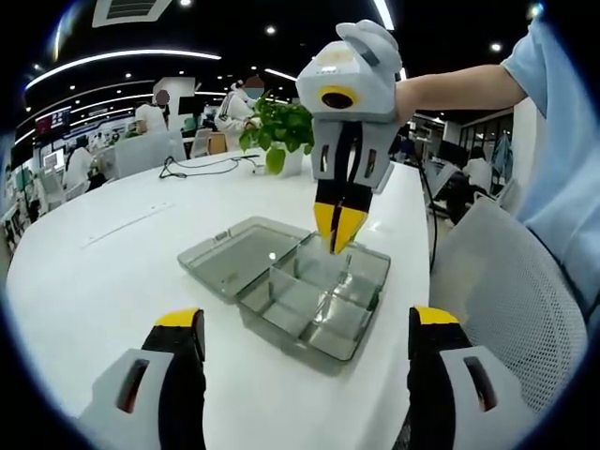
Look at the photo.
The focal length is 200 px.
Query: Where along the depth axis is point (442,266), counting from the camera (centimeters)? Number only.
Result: 28.7
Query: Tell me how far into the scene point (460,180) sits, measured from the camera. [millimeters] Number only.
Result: 1967
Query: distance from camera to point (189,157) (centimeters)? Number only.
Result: 233.0
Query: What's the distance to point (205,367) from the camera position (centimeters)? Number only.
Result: 13.0
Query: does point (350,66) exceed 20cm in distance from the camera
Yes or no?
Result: no
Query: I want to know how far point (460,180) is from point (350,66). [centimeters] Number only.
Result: 279.5
